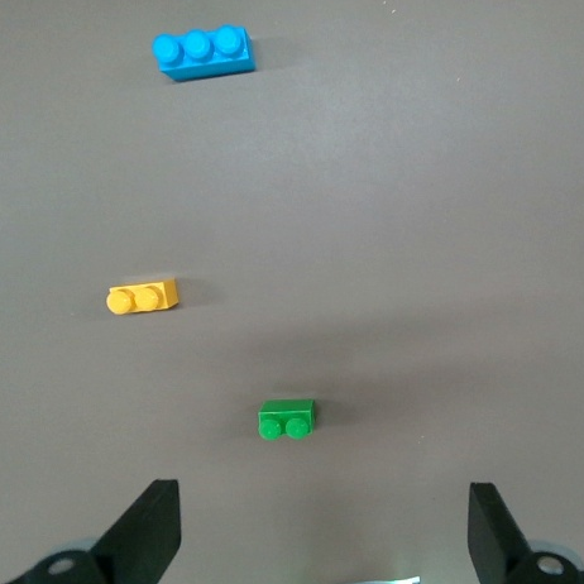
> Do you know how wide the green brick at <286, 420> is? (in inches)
2.6 inches
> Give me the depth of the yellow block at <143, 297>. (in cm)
53.7 centimetres
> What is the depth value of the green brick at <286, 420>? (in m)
0.578 metres
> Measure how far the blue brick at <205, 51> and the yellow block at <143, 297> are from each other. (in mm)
266 millimetres
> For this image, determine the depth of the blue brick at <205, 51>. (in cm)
49.6 centimetres
